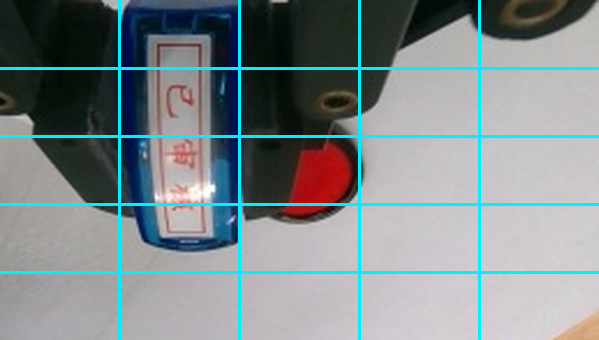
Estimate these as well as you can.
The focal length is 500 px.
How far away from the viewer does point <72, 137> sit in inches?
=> 3.1 inches
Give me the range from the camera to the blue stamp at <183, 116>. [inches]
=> 3.8 inches
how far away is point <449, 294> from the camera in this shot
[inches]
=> 14.8 inches
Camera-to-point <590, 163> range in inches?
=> 12.2 inches
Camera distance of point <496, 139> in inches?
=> 11.6 inches
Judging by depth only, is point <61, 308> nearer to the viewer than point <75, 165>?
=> no
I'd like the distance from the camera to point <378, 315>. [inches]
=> 15.2 inches
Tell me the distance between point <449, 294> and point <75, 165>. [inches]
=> 13.1 inches
